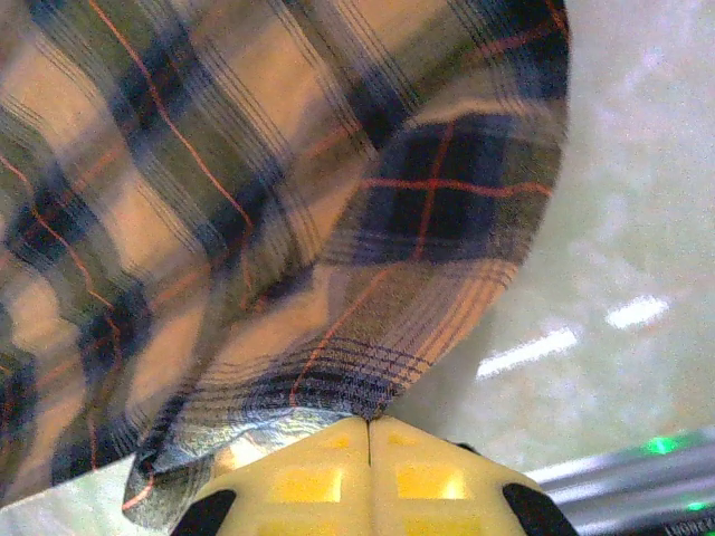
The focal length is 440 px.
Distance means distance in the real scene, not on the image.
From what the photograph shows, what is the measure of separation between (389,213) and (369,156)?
0.176ft

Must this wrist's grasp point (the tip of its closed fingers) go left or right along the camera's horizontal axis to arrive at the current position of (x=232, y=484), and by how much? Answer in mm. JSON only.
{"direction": "left", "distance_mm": 21}

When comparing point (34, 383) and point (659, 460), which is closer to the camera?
point (659, 460)

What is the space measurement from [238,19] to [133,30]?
0.232 ft

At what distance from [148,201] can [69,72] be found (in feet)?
0.316

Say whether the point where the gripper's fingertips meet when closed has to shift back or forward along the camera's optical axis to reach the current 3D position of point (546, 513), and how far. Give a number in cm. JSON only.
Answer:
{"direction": "back", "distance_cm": 3.7}

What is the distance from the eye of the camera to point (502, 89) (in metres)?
0.196

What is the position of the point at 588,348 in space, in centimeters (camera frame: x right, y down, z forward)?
(12.1, 4.3, 23.0)

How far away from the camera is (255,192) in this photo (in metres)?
0.255

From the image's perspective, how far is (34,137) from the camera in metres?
0.289

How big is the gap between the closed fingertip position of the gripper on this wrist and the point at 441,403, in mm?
179

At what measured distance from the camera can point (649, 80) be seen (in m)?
0.194

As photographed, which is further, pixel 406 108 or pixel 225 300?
pixel 225 300

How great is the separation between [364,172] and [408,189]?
44mm

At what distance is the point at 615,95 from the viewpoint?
0.652 feet

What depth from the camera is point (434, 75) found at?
213 millimetres

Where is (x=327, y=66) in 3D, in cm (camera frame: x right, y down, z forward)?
(-1.7, -10.6, 22.6)

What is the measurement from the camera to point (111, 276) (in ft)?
0.969

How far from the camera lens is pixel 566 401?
240 millimetres

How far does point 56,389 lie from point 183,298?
14.7 centimetres

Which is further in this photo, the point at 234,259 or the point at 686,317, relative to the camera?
the point at 234,259

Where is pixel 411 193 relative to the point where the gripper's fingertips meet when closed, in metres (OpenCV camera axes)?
(0.020, -0.069, 0.094)

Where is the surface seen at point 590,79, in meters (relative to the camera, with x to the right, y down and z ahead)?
(0.107, -0.088, 0.200)

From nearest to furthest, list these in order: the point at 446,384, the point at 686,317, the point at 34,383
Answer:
1. the point at 686,317
2. the point at 446,384
3. the point at 34,383

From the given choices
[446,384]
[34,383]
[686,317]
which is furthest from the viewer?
[34,383]

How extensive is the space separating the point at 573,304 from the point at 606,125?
0.089 meters

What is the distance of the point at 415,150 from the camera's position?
0.196m
